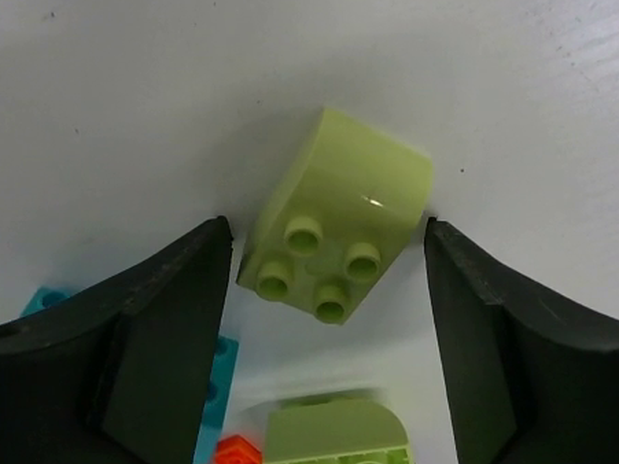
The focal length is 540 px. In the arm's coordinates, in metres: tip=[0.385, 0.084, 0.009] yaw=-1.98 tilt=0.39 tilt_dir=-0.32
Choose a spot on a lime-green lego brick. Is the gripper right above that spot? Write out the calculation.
Lime-green lego brick: pixel (342, 213)
Going straight down, the gripper lands at: (325, 233)
Error right in the picture: about 0.006 m
Error up in the picture: about 0.014 m
Picture right, in the arm's axes = (cos(yaw), sin(yaw)) = (cos(-1.98), sin(-1.98)) = (-0.398, -0.917)
Picture up, in the arm's axes = (-sin(yaw), cos(yaw)) = (0.917, -0.398)
Move = error right * picture right + error up * picture up = 0.006 * (-0.398, -0.917) + 0.014 * (0.917, -0.398) = (0.010, -0.011) m
Goal = tip + move = (0.385, 0.084) + (0.010, -0.011) = (0.395, 0.073) m
Distance to move = sqrt(0.010^2 + (-0.011)^2) = 0.015 m
Lined up (within 0.02 m)? 0.015 < 0.02, so yes
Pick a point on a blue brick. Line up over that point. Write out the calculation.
Blue brick: pixel (227, 348)
Going straight down, the gripper lands at: (325, 233)
Error right in the picture: about -0.032 m
Error up in the picture: about -0.044 m
Picture right, in the arm's axes = (cos(yaw), sin(yaw)) = (cos(-1.98), sin(-1.98)) = (-0.398, -0.917)
Picture up, in the arm's axes = (-sin(yaw), cos(yaw)) = (0.917, -0.398)
Move = error right * picture right + error up * picture up = -0.032 * (-0.398, -0.917) + (-0.044) * (0.917, -0.398) = (-0.028, 0.047) m
Goal = tip + move = (0.385, 0.084) + (-0.028, 0.047) = (0.357, 0.131) m
Distance to move = sqrt((-0.028)^2 + 0.047^2) = 0.055 m
Already lined up (within 0.02 m)? 0.055 >= 0.02, so no
